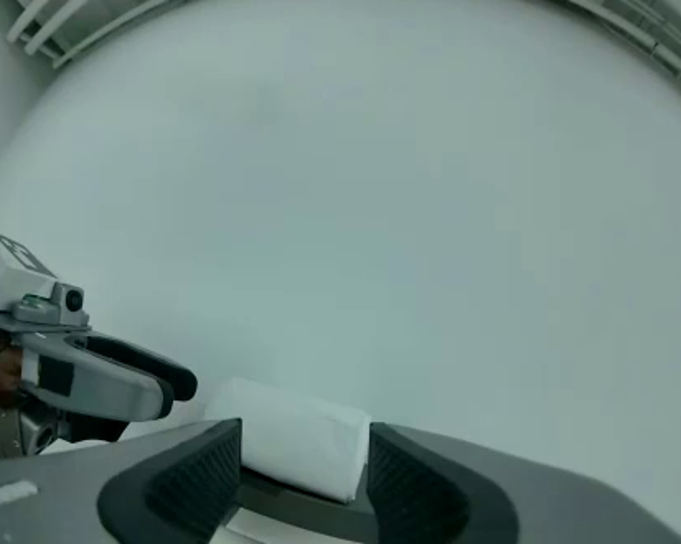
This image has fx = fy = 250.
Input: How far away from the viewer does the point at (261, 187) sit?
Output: 292 mm
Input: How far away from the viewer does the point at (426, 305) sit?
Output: 247 mm
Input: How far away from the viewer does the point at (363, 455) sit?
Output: 132 mm
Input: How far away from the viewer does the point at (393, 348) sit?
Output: 235 mm
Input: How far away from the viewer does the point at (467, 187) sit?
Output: 285 mm
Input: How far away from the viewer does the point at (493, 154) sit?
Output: 300 mm
